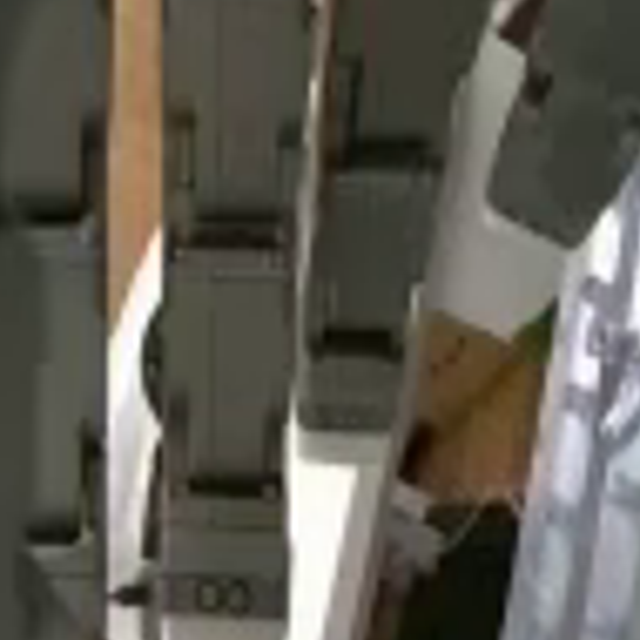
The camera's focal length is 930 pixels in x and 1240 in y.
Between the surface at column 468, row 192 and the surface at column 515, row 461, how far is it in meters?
approximately 1.28 metres
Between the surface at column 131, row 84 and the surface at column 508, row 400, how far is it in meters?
approximately 1.37 metres
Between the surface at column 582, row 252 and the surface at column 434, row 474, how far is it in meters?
approximately 1.97 metres
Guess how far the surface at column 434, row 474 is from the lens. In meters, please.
approximately 2.22 metres
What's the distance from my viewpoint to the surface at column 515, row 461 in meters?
approximately 1.88 metres
